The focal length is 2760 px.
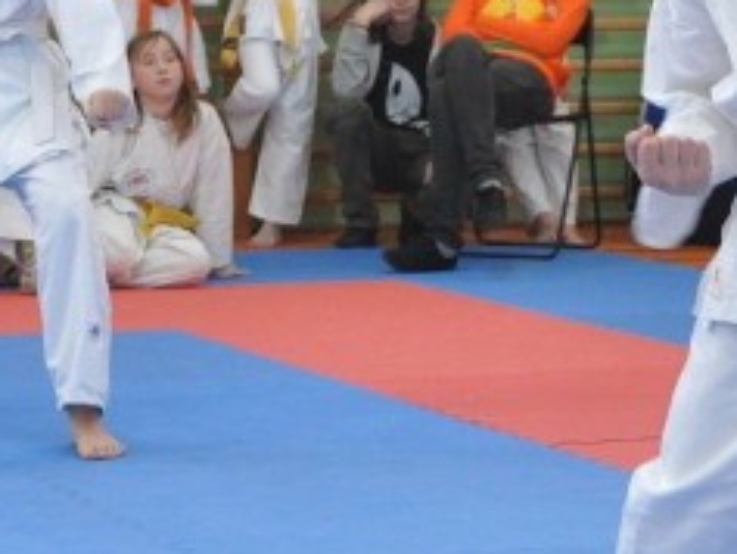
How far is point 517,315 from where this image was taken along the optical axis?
771 centimetres

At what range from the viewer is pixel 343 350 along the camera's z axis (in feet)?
22.7

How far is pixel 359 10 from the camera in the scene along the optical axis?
9.58m

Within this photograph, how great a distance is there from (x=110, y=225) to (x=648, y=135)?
5846 millimetres

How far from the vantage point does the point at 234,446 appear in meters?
5.40

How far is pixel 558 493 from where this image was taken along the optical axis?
4.84 metres

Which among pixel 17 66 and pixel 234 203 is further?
pixel 234 203

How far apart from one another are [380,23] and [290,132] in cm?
52

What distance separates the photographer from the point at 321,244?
32.6ft

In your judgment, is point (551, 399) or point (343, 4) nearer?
point (551, 399)

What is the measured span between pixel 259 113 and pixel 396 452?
4.56 m

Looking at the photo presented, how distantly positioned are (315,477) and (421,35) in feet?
15.8

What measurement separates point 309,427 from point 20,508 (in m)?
1.02

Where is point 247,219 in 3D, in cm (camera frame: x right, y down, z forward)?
(-44, -21, 1009)

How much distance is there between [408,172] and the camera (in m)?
9.71

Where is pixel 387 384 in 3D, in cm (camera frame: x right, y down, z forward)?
(4, 24, 629)

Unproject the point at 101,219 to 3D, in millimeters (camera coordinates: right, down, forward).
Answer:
(-815, -176, 8525)

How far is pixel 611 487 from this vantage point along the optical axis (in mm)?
4911

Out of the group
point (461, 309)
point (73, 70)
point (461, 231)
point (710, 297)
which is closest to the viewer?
point (710, 297)

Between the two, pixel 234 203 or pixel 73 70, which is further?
pixel 234 203

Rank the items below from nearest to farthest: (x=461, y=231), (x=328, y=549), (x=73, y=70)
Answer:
(x=328, y=549)
(x=73, y=70)
(x=461, y=231)

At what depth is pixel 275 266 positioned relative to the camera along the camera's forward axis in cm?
916

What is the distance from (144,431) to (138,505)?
88 centimetres
